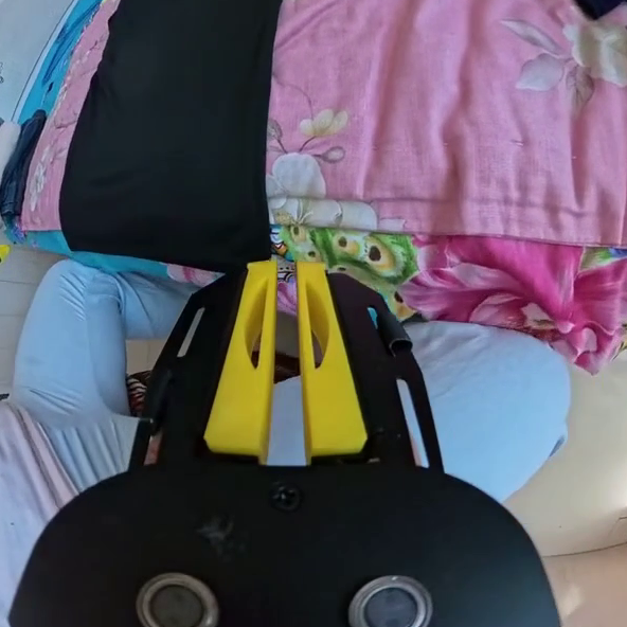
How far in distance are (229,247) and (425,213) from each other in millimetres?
180

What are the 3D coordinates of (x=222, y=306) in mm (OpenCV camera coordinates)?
(-29, -2, 93)

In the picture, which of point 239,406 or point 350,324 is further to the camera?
point 350,324

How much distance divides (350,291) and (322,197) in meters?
0.136

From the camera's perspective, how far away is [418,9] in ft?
0.486

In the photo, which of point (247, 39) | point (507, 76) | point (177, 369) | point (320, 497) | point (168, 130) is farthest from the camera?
point (168, 130)

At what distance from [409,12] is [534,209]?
184 mm

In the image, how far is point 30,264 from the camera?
0.938m

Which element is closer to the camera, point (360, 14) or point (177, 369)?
point (177, 369)

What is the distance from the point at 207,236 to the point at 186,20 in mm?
328

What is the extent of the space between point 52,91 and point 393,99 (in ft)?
3.539

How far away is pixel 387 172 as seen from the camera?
0.186 meters

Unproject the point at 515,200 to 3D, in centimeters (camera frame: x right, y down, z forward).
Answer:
(12.9, -6.5, 15.5)

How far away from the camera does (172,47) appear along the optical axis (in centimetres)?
26.1

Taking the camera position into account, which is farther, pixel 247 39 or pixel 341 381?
pixel 247 39

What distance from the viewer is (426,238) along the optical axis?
0.199 m

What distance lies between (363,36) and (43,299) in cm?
56.8

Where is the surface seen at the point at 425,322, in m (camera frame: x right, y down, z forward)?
(0.098, 0.010, 0.254)

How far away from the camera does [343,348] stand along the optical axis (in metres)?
0.084

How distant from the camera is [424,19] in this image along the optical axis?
0.149m

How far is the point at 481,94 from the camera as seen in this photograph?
0.476 ft

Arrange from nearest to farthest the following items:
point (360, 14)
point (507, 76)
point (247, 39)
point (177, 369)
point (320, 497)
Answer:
point (320, 497), point (177, 369), point (507, 76), point (360, 14), point (247, 39)

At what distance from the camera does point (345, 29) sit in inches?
6.97
